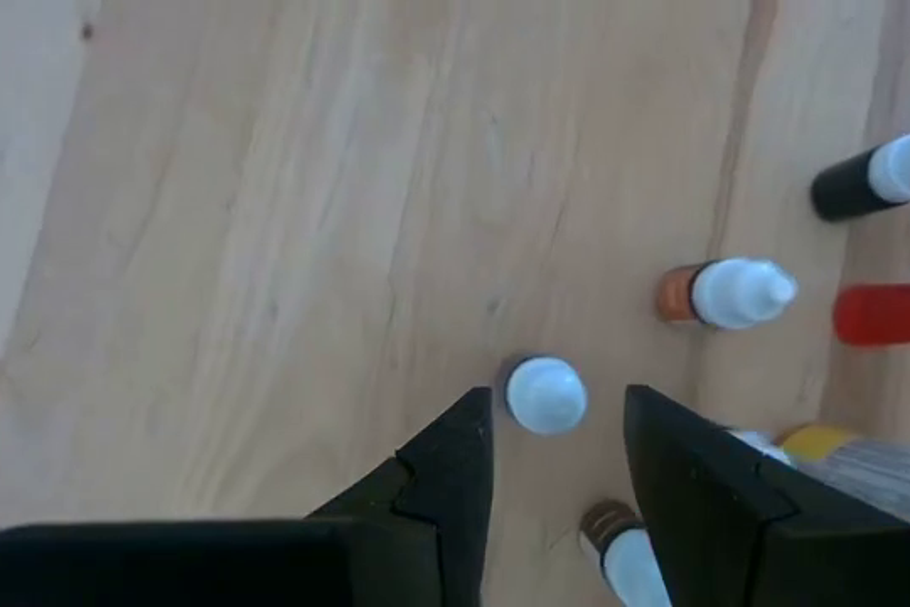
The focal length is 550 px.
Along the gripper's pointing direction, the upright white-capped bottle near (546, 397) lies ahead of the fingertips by 2.8 cm.
